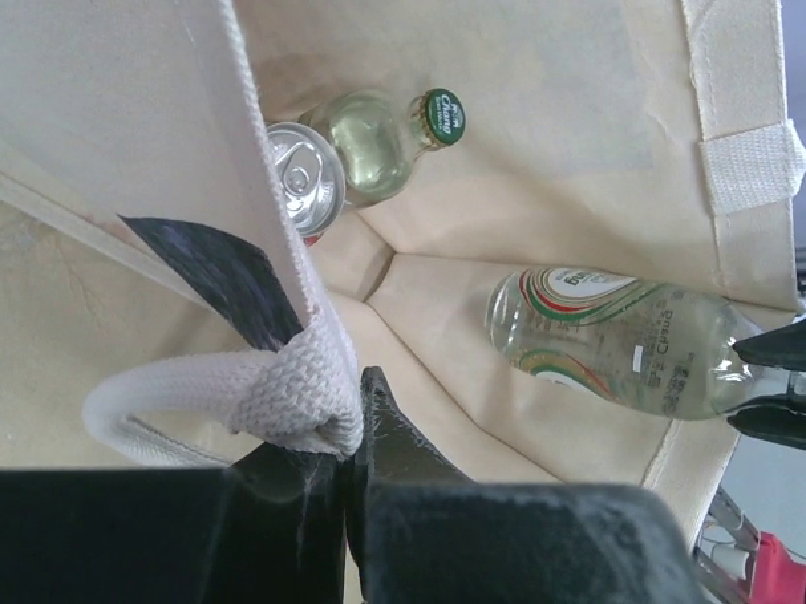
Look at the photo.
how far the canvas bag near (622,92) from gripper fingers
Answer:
19.3 cm.
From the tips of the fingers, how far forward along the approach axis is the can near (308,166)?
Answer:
About 13.7 cm along the axis.
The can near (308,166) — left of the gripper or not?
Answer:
yes
